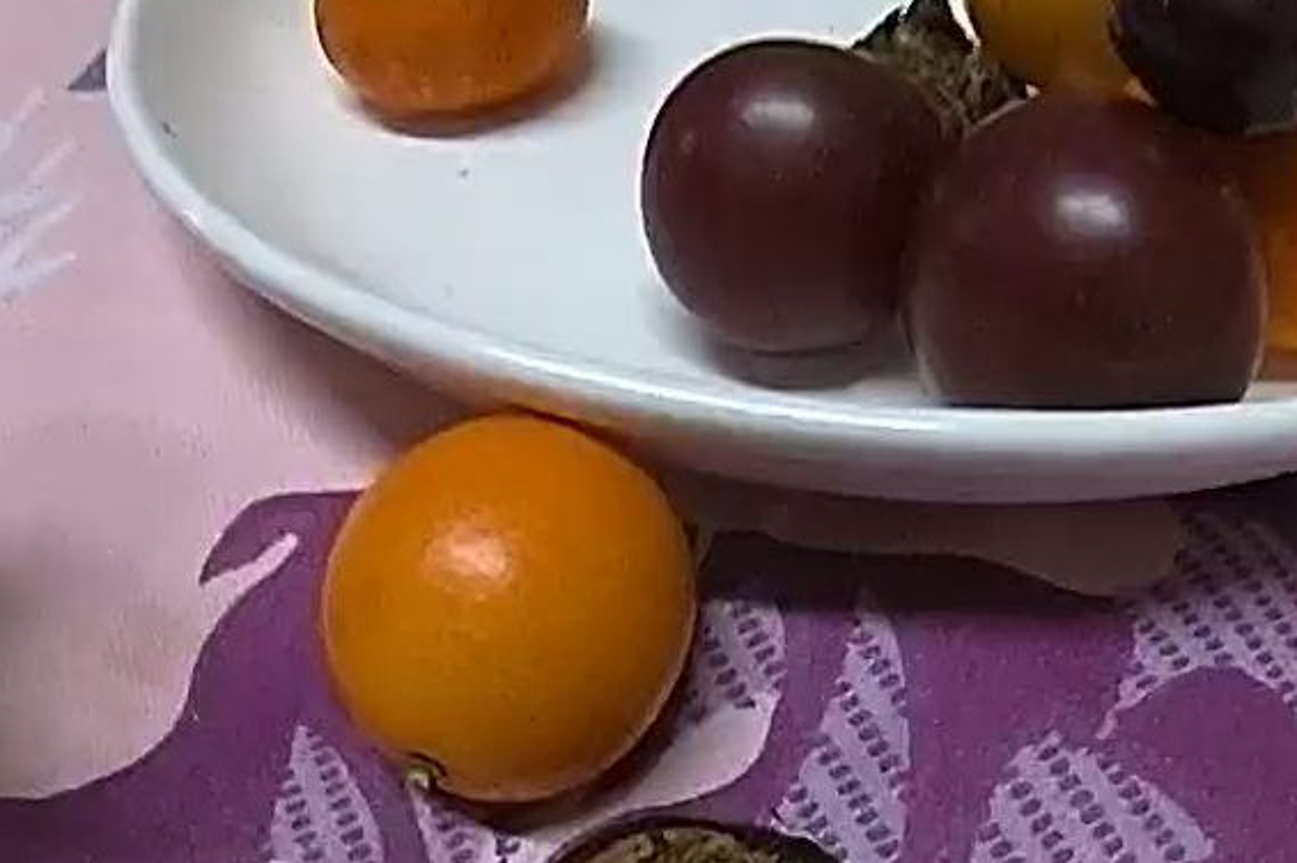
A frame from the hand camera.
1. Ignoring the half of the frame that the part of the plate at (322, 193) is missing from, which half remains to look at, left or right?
Left.
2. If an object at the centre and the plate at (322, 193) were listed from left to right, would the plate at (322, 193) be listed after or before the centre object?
Before.
